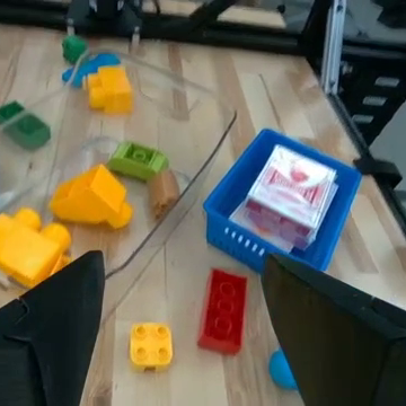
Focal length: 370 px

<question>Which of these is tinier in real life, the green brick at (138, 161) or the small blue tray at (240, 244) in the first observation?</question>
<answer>The green brick.</answer>
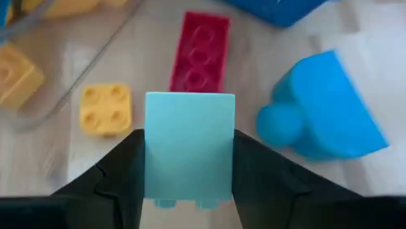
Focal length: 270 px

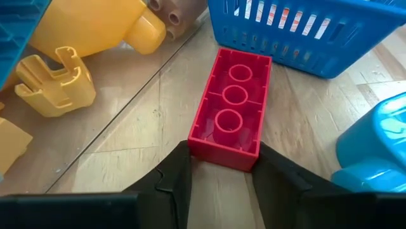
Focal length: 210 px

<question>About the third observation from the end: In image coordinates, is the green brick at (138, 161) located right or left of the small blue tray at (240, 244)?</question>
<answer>Left.</answer>
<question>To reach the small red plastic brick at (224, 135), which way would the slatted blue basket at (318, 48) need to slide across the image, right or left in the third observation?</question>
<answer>Left.</answer>
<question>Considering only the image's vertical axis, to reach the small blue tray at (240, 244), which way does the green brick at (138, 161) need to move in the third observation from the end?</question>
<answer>Down.</answer>
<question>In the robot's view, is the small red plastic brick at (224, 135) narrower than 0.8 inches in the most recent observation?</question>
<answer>No.</answer>
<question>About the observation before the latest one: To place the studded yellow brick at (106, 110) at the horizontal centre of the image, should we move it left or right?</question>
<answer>Right.</answer>
